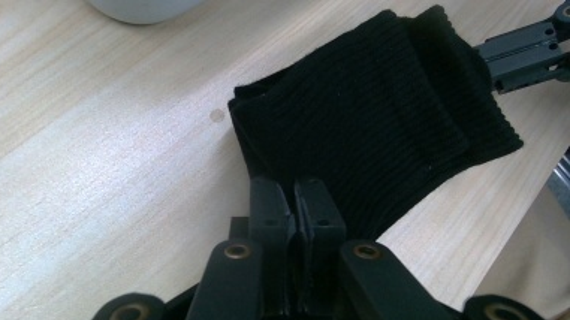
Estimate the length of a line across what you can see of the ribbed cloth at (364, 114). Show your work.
Actual span ≈ 6.9 cm
Endpoints: (328, 44), (412, 205)
Span in the image = √((412 - 328)² + (205 - 44)²) = 182 px
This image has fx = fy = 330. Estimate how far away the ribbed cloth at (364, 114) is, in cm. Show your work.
Distance from the camera = focal length · actual span / span in the image = 330 · 6.9 / 182 = 12.5 cm
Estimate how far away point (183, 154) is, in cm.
13.8
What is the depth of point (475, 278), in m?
0.166
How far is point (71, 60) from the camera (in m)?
0.131
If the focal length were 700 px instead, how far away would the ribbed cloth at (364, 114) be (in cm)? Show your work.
Distance from the camera = focal length · actual span / span in the image = 700 · 6.9 / 182 = 26.5 cm
